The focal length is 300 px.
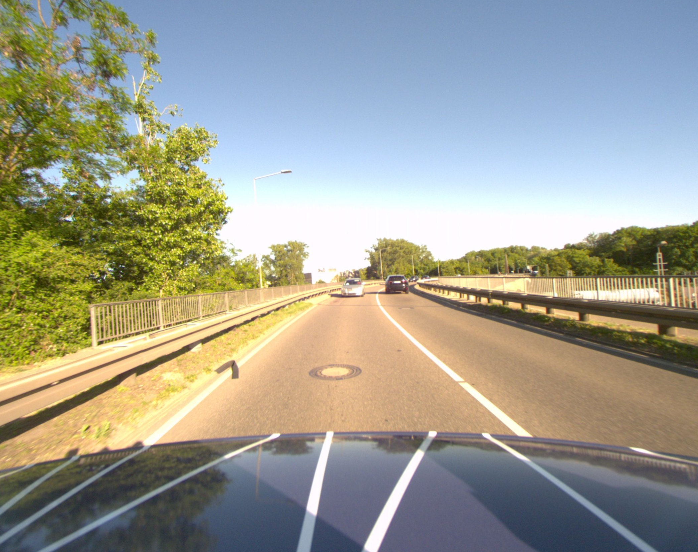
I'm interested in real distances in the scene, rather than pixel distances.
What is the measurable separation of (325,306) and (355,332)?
9055 mm

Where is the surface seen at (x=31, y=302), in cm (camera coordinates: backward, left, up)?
(-656, 736, -62)

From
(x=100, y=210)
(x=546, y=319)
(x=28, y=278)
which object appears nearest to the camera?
(x=28, y=278)

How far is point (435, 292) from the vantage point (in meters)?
23.6

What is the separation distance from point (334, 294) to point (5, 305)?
23.0 meters

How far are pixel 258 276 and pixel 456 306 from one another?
12.8 meters

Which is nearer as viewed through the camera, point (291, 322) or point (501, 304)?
point (291, 322)

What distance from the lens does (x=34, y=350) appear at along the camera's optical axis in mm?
6242

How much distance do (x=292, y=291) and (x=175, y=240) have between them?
1674 cm

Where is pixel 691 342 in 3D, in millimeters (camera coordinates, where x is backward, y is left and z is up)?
(-6100, -6377, -1262)

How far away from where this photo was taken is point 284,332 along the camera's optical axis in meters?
9.29

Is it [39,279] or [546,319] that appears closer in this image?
[39,279]

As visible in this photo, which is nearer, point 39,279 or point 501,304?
point 39,279

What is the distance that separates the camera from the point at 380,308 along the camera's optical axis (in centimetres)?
1519

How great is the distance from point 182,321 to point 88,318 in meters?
3.13

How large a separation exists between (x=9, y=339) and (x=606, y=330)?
13.0 m

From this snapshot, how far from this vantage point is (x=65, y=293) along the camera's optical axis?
726 centimetres

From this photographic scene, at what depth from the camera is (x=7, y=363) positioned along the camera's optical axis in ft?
19.3

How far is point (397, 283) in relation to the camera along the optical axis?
2422cm

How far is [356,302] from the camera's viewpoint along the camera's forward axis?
18.9 m

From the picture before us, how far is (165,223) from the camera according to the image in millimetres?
10132

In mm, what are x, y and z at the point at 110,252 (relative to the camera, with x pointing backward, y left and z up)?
(-11785, 9715, 935)

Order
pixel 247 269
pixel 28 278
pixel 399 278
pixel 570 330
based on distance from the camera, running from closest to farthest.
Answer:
pixel 28 278, pixel 570 330, pixel 247 269, pixel 399 278
